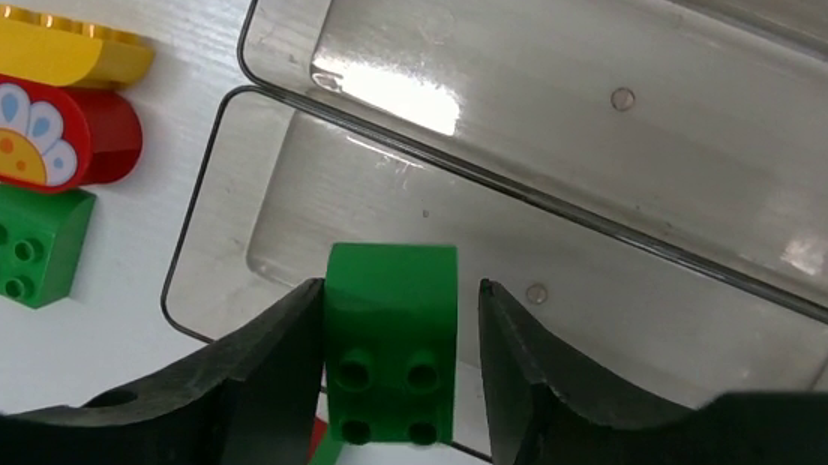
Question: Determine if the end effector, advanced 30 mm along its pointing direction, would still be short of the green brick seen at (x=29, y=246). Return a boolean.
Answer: True

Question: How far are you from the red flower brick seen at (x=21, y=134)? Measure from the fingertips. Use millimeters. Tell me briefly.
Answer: 154 mm, roughly.

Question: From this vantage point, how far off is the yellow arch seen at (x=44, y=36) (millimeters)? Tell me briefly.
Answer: Looks like 198 mm.

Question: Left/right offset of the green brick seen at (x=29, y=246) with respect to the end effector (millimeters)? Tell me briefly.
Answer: Something like 146 mm to the left.

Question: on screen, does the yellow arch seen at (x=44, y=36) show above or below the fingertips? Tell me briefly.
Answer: In the image, the yellow arch seen at (x=44, y=36) is above the fingertips.

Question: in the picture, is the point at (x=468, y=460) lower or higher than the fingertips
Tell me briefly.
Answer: In the picture, the point at (x=468, y=460) appears lower than the fingertips.

